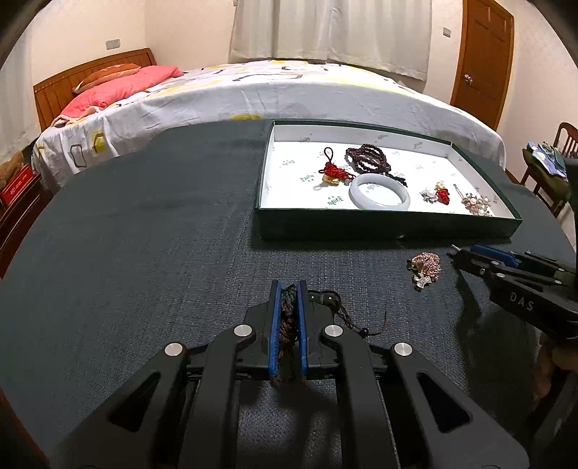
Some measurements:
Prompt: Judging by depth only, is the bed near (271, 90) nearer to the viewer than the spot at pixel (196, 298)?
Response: No

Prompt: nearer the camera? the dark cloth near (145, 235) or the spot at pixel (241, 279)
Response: The spot at pixel (241, 279), by the look of it.

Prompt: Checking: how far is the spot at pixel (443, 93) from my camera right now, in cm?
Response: It's 142.9 cm away.

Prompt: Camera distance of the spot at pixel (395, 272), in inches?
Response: 6.4 in from the camera.

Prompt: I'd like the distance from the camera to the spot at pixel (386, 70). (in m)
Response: 1.325 m or so.

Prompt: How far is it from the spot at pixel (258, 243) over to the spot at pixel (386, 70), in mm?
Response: It comes to 1939 mm.

